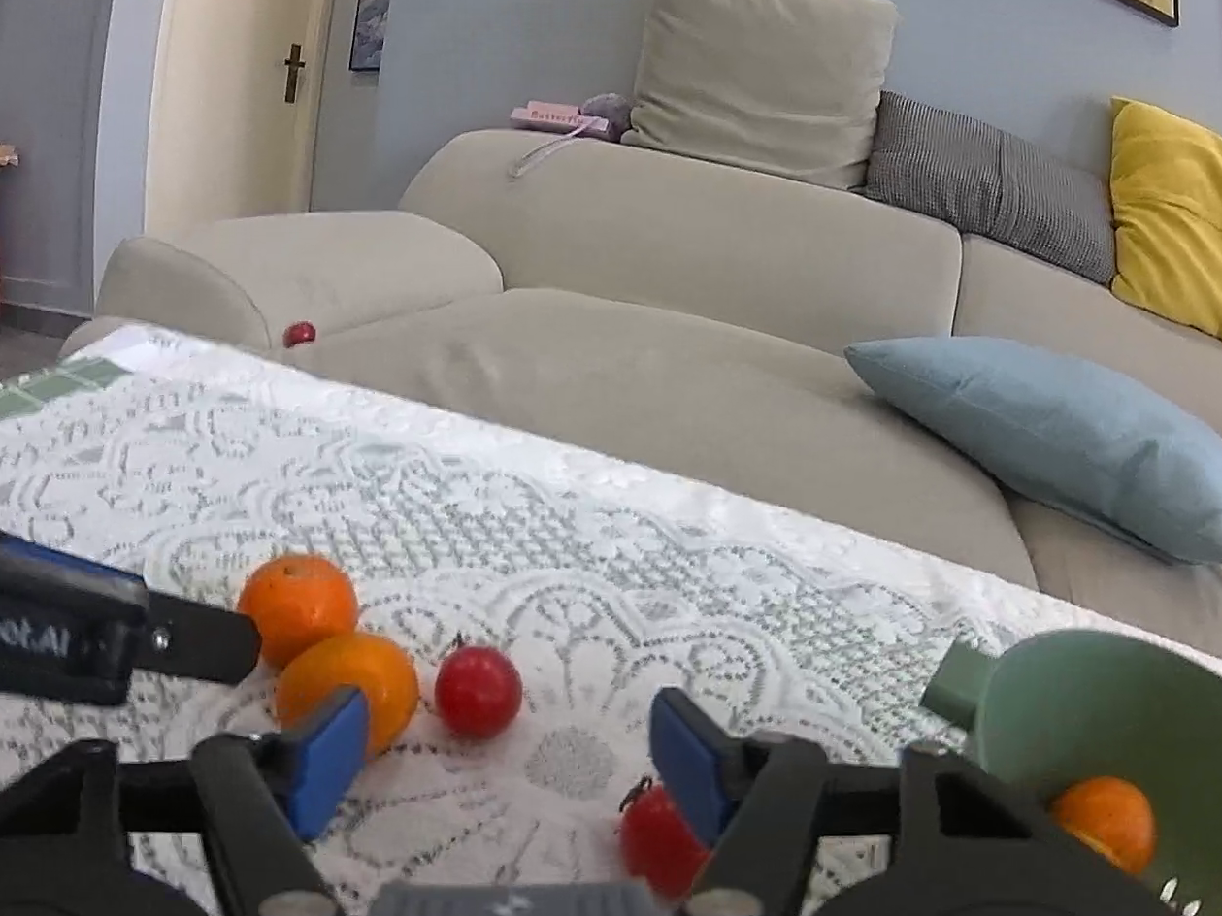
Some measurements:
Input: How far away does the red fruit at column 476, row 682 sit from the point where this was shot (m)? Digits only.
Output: 0.234
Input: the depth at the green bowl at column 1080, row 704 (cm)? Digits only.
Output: 18.7
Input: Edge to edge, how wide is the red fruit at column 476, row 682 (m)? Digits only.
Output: 0.029
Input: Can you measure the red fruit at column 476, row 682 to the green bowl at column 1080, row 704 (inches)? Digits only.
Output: 8.3
